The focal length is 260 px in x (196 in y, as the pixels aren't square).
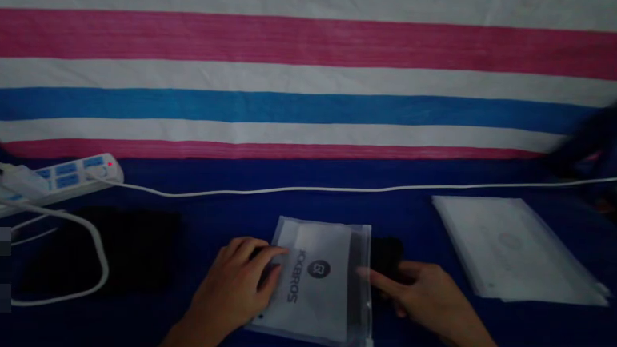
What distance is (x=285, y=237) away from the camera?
0.387 meters

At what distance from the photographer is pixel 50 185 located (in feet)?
1.218

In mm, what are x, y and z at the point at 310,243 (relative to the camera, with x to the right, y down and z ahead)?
(1, 135, 373)

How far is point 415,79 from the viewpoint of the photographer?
433 millimetres

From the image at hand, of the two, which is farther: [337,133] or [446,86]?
[337,133]

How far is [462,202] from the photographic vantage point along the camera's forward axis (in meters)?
0.450

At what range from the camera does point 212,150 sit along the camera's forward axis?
1.663 feet

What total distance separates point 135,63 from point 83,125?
19.5 centimetres

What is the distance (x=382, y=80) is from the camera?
0.430m

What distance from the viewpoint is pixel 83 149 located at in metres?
0.459

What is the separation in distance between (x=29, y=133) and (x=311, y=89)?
53.3 cm

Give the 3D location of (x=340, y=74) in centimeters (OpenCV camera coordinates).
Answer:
(4.7, -20.6, 41.9)

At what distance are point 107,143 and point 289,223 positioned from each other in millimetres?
417

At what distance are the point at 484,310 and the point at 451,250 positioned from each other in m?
0.618

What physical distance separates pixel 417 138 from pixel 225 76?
394 millimetres

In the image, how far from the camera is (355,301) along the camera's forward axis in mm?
291

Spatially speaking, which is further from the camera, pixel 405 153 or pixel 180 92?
pixel 405 153

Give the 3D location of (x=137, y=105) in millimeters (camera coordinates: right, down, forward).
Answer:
(-301, -160, 414)

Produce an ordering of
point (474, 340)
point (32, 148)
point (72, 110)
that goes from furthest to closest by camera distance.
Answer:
point (32, 148)
point (72, 110)
point (474, 340)

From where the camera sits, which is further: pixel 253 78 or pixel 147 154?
pixel 147 154

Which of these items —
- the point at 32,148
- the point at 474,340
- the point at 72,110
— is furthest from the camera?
the point at 32,148

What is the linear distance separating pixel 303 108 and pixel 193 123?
0.689 ft

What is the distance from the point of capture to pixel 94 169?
15.68 inches
